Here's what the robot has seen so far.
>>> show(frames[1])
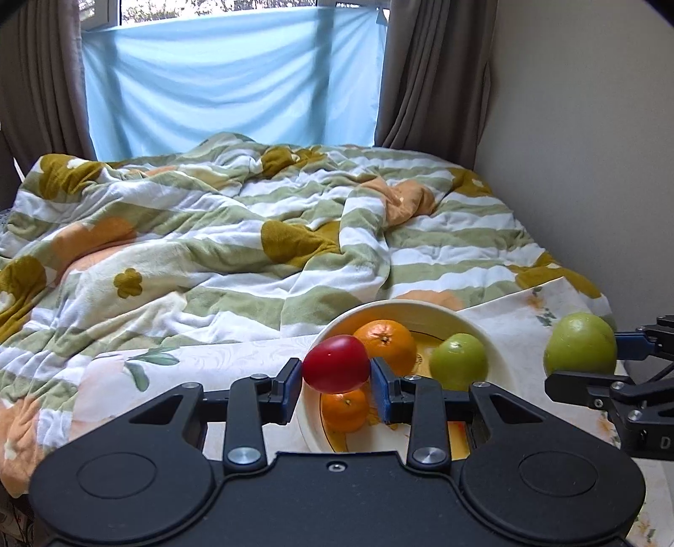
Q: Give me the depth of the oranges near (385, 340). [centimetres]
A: About 24.1 cm
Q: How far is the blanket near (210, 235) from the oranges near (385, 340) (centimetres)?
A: About 50.9 cm
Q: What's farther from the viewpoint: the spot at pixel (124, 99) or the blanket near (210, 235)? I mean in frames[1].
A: The spot at pixel (124, 99)
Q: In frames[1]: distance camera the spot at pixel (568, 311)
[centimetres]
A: About 34.7 cm
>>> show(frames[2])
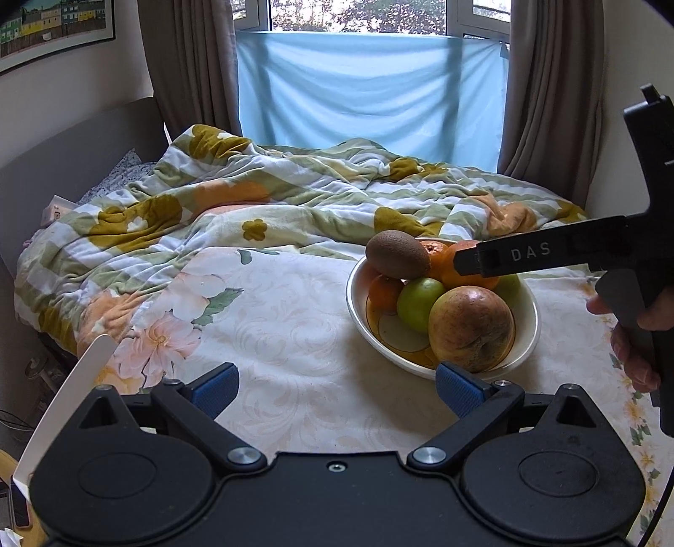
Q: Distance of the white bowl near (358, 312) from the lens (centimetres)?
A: About 28.2 cm
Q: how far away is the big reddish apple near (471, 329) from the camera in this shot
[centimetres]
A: About 20.6 cm
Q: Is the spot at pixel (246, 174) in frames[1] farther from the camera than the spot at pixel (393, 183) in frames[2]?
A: Nope
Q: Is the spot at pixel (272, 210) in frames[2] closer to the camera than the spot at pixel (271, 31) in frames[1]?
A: Yep
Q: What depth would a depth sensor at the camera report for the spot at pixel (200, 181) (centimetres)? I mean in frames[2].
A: About 94.4 cm
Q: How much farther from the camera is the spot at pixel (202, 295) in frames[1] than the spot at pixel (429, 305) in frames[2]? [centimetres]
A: 30.1 cm
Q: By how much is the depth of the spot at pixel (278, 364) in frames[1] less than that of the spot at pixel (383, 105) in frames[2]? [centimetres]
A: 96.8 cm
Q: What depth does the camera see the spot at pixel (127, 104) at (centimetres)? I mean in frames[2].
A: About 101.7 cm
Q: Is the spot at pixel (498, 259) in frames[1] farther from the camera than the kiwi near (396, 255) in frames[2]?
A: Yep
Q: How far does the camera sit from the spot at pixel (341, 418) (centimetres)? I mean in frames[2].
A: About 23.2 cm
